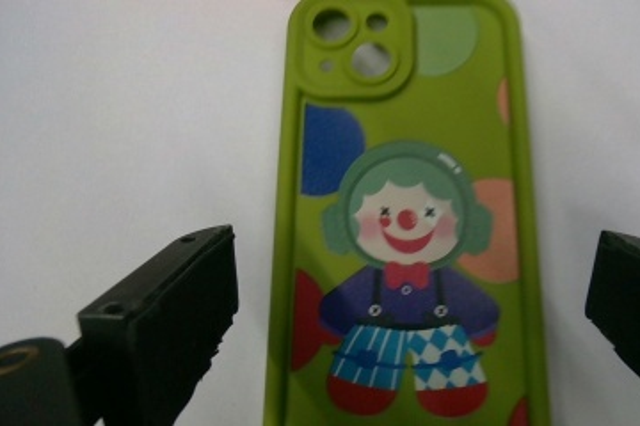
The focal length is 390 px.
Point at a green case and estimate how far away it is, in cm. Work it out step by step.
Location: (406, 336)
Edges: (276, 213), (532, 213)
Size in pixels = 532 - 276 = 256 px
Physical size ≈ 7.5 cm
Depth = focal length · physical size / size in pixels = 390 · 7.5 / 256 = 11.4 cm
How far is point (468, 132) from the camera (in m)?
0.118
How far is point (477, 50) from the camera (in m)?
0.123
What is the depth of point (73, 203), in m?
0.130
